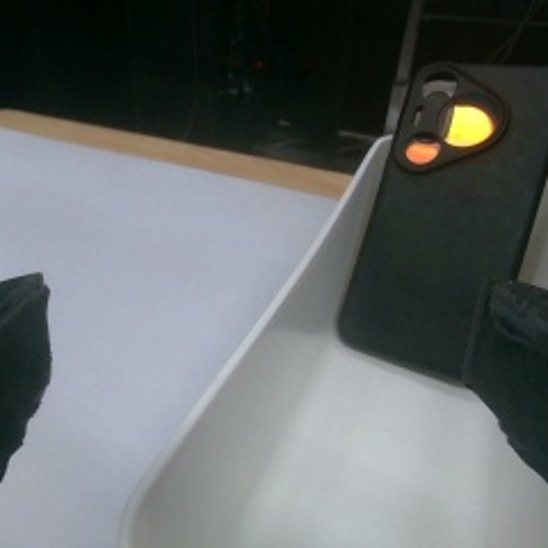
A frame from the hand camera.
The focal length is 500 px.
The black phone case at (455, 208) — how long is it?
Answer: About 15.9 centimeters
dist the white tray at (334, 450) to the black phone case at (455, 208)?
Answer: About 13.4 centimeters
